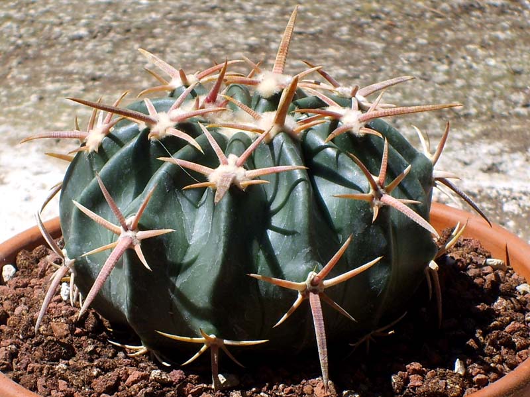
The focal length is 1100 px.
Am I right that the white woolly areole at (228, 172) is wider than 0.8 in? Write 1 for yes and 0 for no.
0
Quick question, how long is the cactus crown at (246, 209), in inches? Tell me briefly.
Probably 4.8 in.
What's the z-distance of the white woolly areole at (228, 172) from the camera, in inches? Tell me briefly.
Approximately 11.7 in.
